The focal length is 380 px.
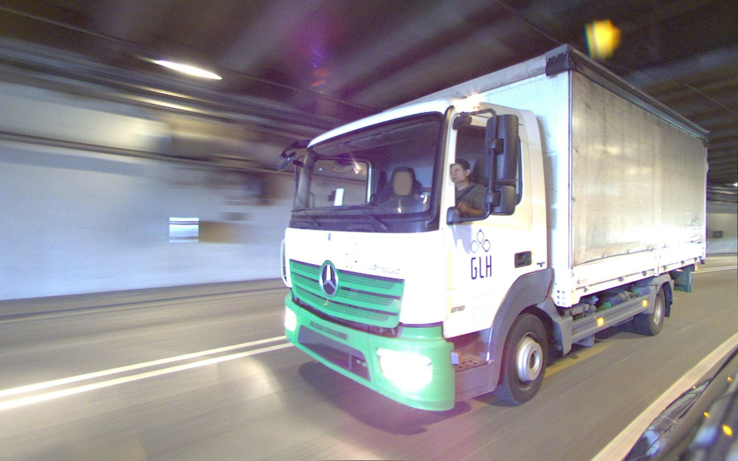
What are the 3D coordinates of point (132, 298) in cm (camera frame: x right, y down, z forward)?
(-432, 131, 712)

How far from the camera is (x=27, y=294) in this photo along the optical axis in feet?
23.6

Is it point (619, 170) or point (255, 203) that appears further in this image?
point (255, 203)

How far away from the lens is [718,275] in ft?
41.3

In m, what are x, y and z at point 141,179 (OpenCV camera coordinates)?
(-4.92, -0.99, 8.44)

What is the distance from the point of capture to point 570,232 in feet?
11.7

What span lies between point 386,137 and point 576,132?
1.73 metres

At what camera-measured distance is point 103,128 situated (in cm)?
800

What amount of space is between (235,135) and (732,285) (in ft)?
44.7

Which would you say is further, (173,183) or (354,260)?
(173,183)

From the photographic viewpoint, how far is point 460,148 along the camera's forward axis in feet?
9.16

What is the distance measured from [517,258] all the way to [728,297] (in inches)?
350

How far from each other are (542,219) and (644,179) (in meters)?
2.10

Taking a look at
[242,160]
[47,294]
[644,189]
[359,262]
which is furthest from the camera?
[242,160]

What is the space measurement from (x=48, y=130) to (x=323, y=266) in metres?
7.05

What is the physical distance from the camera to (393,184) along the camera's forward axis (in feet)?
16.2

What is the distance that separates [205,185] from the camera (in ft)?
30.6

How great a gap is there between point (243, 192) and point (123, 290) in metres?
3.44

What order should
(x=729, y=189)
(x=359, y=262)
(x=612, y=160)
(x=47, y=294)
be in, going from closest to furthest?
(x=359, y=262)
(x=612, y=160)
(x=47, y=294)
(x=729, y=189)

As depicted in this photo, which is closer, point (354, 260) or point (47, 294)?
point (354, 260)

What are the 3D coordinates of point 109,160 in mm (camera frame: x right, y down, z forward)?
(-5382, -1332, 8079)

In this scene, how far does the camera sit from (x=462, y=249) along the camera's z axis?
2746 millimetres

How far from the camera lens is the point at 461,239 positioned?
2.80 meters
